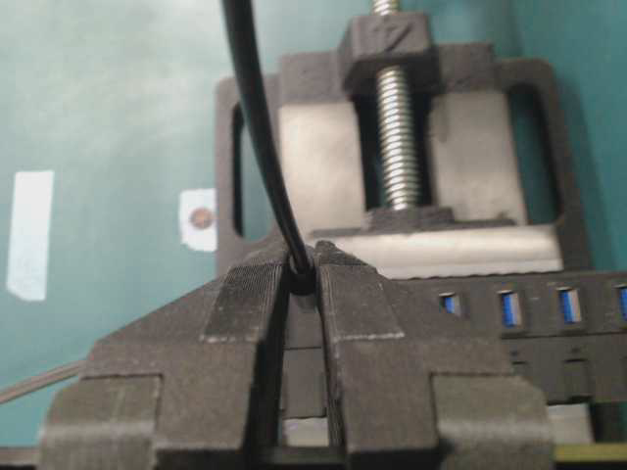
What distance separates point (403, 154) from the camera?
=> 253 mm from the camera.
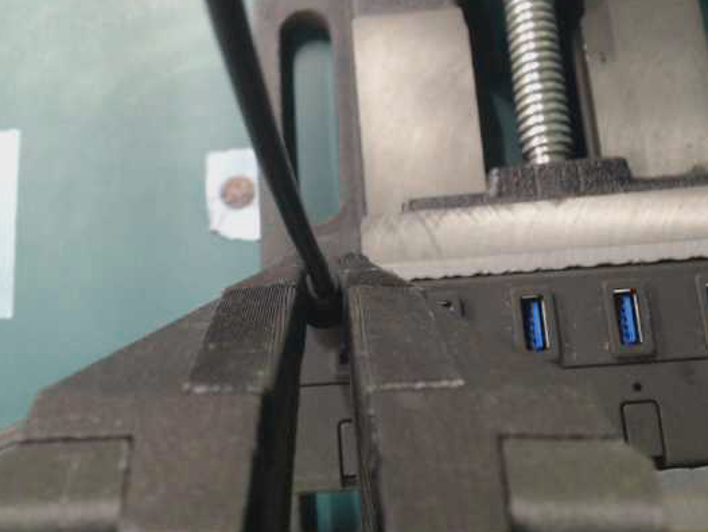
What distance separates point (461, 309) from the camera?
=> 199 mm from the camera.
